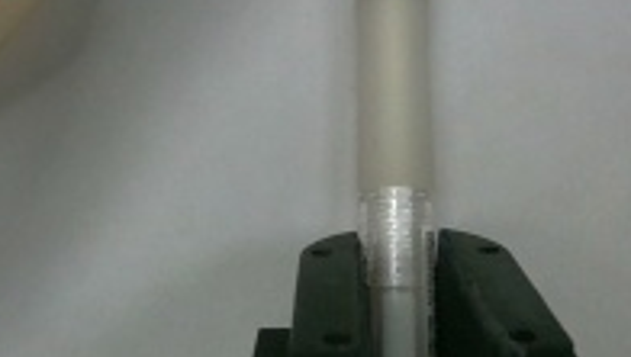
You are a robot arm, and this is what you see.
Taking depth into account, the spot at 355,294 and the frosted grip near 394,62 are 3.9 cm apart.
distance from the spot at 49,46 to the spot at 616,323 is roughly 10.2 cm
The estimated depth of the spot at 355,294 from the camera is 8.0 cm.
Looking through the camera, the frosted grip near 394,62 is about 10.3 cm away.
